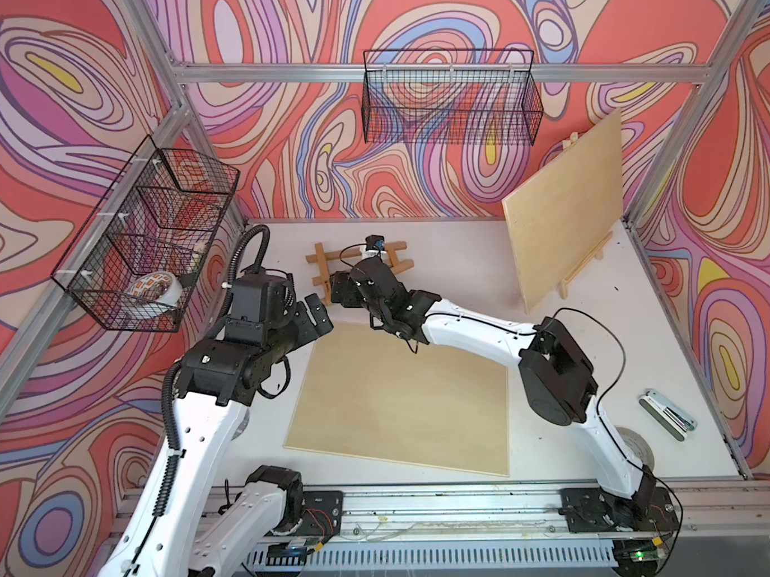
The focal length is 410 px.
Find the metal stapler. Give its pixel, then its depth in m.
(668, 413), 0.841 m
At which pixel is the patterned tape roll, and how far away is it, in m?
(165, 287), 0.728 m
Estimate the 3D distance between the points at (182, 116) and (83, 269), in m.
0.458
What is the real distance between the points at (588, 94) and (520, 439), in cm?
80.0
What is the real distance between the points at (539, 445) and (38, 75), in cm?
105.5
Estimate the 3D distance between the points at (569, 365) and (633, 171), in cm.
79.6
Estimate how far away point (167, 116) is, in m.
0.910
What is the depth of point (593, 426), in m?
0.584
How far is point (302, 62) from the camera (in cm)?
91.5
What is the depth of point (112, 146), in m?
0.755
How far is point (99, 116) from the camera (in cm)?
72.6
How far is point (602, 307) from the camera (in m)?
1.033
